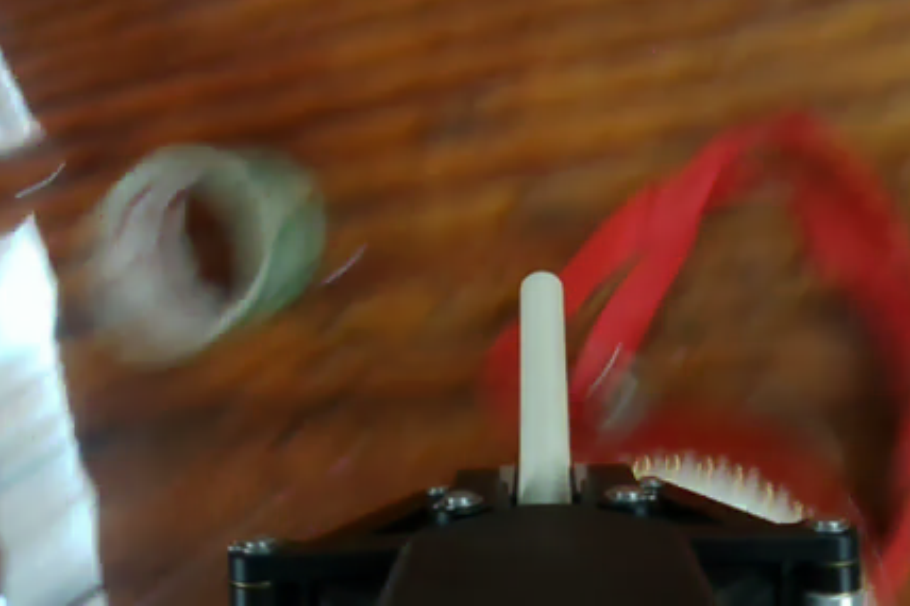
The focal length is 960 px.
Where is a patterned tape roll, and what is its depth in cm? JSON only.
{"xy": [171, 311], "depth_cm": 49.1}
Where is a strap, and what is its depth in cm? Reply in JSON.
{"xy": [855, 241], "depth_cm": 45.9}
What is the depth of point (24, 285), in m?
0.499
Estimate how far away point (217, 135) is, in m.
0.488
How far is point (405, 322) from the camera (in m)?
0.482
